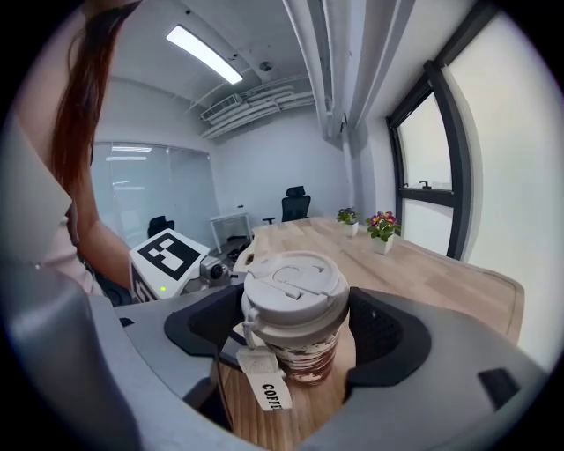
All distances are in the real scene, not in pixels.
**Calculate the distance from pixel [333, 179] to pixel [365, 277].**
2.45 meters.

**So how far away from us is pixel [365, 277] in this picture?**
0.33 meters.

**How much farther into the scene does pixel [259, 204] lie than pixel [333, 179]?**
0.56 meters.

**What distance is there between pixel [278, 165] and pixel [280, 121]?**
0.97 meters.

